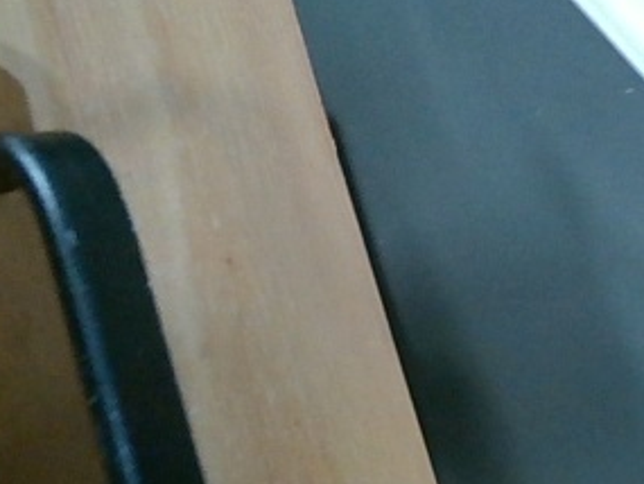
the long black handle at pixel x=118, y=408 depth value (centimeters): 13
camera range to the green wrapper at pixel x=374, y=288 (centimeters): Can't see any green wrapper.
